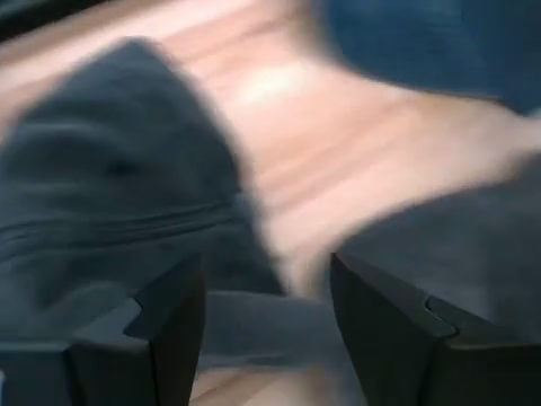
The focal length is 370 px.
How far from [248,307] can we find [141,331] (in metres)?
0.117

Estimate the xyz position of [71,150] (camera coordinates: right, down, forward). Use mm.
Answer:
(-103, -27, 179)

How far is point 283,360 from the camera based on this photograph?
0.175 m

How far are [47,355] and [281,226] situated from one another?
0.176 m

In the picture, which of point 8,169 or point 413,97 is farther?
point 413,97

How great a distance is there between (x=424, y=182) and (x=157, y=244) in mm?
161

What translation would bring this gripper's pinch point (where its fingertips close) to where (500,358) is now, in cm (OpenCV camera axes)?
(2.9, -0.1, -6.1)

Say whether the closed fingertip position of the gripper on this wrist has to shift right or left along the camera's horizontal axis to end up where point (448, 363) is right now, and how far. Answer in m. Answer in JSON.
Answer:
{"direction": "right", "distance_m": 0.027}

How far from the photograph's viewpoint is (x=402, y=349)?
7.0cm

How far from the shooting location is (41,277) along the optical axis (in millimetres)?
162

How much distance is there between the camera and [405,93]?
24.8cm

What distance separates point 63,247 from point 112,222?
0.084 ft

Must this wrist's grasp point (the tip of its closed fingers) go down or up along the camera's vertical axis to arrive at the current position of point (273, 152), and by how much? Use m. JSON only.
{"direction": "up", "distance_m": 0.050}

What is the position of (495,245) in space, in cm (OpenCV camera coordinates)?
(10.6, 2.0, 18.2)

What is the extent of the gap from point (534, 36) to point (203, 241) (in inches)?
8.60

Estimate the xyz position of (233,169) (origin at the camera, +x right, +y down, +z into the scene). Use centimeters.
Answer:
(-2.1, -1.9, 20.7)

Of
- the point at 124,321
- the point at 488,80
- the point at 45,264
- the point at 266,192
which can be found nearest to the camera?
the point at 124,321

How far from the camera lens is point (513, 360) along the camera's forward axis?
0.046 m

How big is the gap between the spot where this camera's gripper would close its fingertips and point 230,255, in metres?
0.083

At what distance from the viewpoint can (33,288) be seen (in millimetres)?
160

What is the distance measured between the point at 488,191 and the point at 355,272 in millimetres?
157

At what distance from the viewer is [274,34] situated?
0.814 ft

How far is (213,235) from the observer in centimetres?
19.1

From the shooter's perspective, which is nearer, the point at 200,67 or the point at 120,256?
the point at 120,256

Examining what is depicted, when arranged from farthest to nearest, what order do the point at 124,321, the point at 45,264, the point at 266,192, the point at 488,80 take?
the point at 488,80, the point at 266,192, the point at 45,264, the point at 124,321

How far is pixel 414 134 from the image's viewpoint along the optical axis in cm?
23.9

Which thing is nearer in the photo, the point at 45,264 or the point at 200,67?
the point at 45,264
